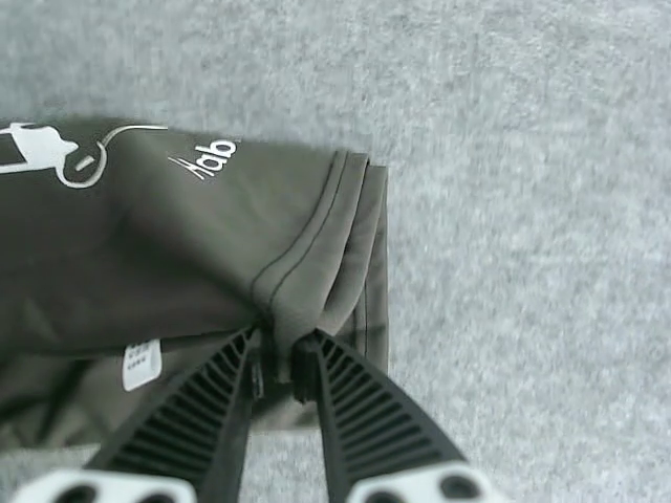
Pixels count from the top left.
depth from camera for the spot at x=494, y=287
~26.5 centimeters

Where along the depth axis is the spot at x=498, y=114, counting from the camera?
~28.0 centimeters

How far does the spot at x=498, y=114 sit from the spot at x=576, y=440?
~18.6 centimeters

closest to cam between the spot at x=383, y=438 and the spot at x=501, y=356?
The spot at x=383, y=438

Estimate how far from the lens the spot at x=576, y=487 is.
~25.1 centimeters

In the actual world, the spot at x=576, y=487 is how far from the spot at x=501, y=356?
~7.7 centimeters

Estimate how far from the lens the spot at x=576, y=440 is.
~25.5 centimeters

